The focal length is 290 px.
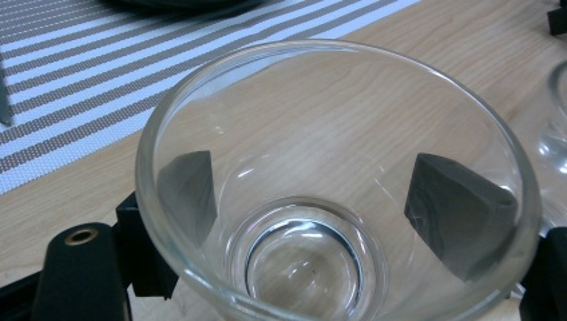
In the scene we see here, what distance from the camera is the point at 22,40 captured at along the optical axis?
237 mm

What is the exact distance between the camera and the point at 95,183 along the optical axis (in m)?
0.161

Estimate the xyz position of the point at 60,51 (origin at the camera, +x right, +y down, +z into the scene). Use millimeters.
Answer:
(-178, -88, 231)

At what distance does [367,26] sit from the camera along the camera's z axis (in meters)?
0.278

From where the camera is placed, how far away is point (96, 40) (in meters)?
0.242

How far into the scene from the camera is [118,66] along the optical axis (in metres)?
0.223

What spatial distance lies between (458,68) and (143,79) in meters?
0.255

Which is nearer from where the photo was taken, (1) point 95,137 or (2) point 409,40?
(1) point 95,137

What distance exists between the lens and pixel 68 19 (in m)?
0.260

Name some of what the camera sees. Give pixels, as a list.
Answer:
- glass [321, 134]

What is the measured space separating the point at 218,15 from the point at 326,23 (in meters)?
0.104

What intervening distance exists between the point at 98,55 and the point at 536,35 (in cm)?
40.3

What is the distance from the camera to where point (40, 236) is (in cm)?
14.2

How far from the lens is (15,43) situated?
9.22 inches

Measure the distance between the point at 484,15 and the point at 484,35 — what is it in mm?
43

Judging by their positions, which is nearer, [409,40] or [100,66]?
[100,66]

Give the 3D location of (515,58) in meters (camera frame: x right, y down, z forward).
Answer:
(0.209, -0.091, 0.257)

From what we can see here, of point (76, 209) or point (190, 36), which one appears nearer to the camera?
point (76, 209)
